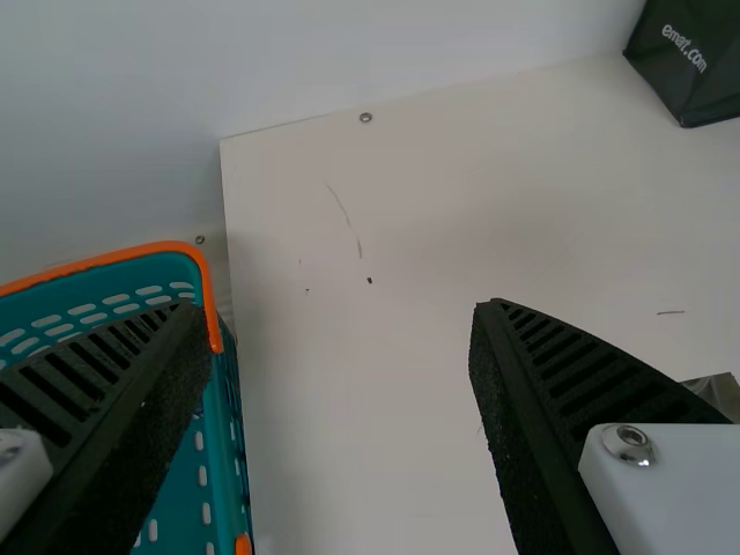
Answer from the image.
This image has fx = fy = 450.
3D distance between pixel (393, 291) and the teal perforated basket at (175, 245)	19.5 cm
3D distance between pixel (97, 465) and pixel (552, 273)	39.3 cm
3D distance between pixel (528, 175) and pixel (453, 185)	7.7 cm
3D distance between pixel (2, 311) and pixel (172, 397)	41.7 cm
